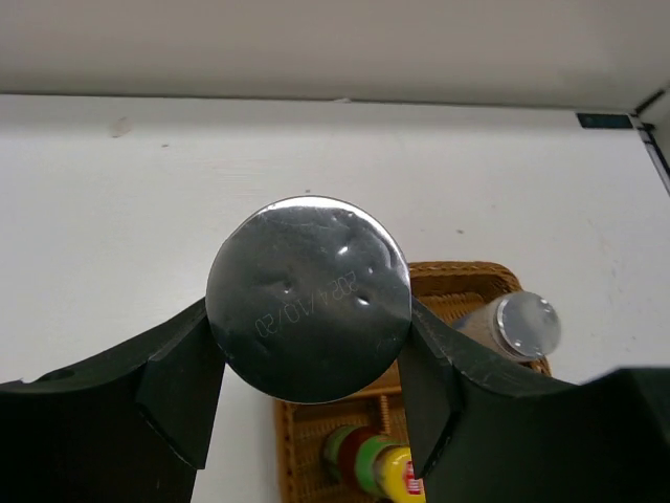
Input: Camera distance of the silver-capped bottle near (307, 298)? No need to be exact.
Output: Roughly 11 cm.
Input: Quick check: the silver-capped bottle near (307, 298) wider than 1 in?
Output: Yes.
